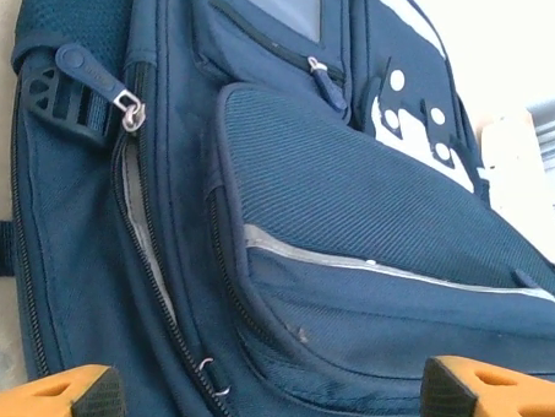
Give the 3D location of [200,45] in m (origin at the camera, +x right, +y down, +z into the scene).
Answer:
(-0.035, -0.073, 0.215)

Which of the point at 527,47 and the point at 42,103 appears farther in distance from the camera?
the point at 527,47

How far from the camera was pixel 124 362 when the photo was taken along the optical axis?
0.169 m

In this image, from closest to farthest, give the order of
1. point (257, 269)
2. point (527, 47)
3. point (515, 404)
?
point (515, 404) < point (257, 269) < point (527, 47)

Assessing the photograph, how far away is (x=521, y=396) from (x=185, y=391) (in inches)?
4.61

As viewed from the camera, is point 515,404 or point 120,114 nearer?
point 515,404

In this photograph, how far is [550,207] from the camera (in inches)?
31.00

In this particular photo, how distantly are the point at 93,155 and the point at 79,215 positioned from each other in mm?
26

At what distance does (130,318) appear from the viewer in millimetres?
173

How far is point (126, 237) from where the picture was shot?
0.576 ft

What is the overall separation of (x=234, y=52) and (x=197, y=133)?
56 millimetres

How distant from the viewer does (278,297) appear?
0.162 m

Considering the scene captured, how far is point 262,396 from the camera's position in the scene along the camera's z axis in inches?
6.44

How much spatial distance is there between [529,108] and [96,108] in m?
0.903

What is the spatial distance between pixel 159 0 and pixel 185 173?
8.5 centimetres

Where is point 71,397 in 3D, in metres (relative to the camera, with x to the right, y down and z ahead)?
(-0.033, 0.030, 0.075)

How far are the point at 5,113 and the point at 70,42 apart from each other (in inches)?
2.23

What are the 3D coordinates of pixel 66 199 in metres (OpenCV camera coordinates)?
(-0.080, -0.004, 0.180)

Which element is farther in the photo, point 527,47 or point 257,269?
point 527,47

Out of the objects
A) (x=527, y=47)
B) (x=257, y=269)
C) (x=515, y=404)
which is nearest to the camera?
(x=515, y=404)

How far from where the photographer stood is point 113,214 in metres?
0.181

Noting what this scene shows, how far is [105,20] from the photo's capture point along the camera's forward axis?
0.204m

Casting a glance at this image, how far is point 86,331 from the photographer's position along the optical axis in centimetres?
17.0
